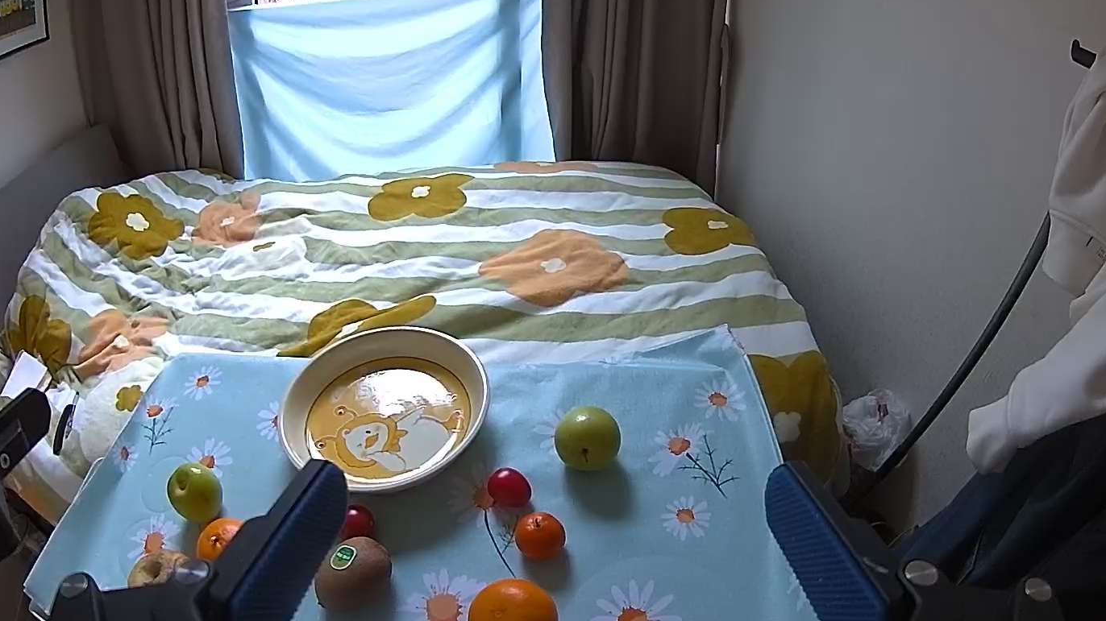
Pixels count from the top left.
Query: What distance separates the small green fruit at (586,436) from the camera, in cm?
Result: ~38.8cm
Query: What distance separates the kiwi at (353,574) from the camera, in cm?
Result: ~29.2cm
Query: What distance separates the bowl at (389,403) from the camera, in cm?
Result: ~45.6cm
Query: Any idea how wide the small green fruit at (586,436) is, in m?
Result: ~0.054m
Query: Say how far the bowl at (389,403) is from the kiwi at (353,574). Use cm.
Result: ~19.2cm
